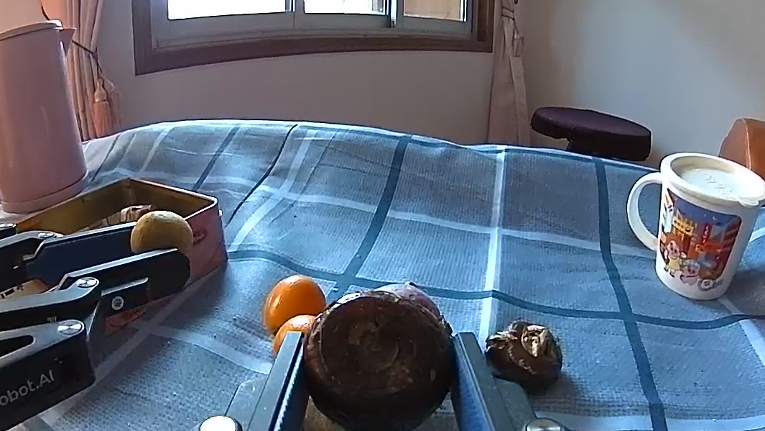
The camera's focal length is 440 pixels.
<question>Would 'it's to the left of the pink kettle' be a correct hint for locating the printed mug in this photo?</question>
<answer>no</answer>
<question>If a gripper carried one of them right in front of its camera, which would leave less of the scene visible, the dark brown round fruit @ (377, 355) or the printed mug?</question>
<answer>the printed mug</answer>
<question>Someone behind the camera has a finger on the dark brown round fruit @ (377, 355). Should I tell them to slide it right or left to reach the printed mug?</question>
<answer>right</answer>
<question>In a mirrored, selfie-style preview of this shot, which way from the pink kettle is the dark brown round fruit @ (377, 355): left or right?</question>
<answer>left</answer>
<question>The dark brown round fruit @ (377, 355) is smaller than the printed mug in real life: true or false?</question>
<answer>true</answer>
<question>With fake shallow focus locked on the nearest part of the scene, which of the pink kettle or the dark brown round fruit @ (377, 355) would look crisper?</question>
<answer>the dark brown round fruit</answer>
